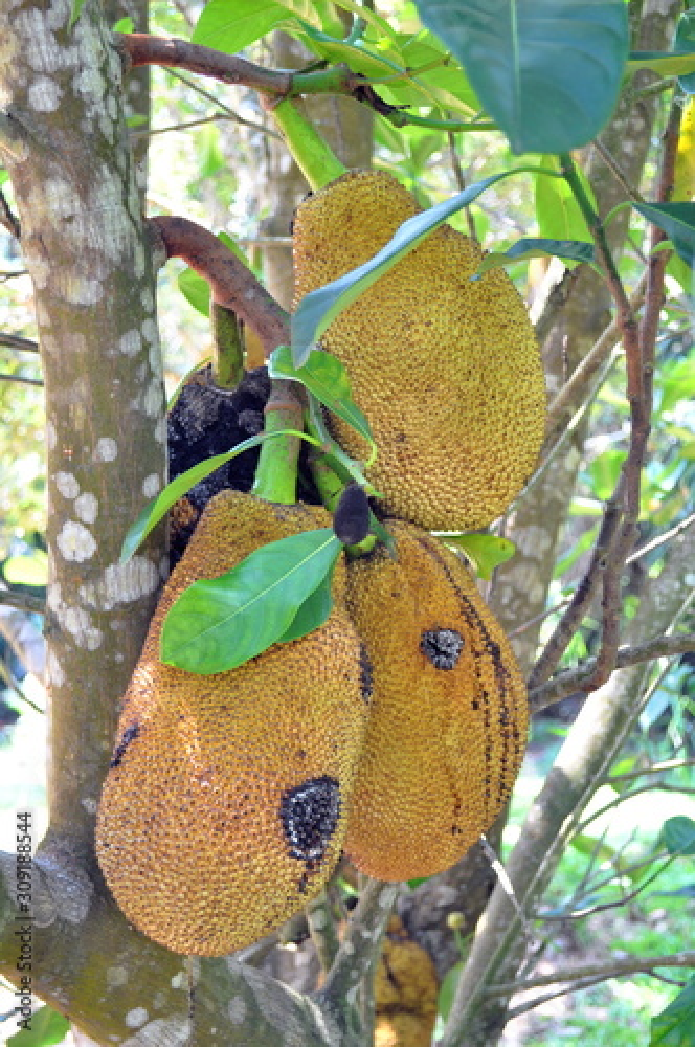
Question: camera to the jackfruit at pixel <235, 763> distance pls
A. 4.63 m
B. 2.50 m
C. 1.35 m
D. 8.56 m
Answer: C

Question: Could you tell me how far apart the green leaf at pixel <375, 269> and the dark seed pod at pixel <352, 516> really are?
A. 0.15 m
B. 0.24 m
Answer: B

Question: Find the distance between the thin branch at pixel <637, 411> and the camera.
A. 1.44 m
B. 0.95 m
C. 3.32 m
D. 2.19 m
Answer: A

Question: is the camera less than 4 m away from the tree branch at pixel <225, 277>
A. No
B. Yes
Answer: B

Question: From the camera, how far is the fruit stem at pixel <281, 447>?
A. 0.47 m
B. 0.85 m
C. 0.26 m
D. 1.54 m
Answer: D

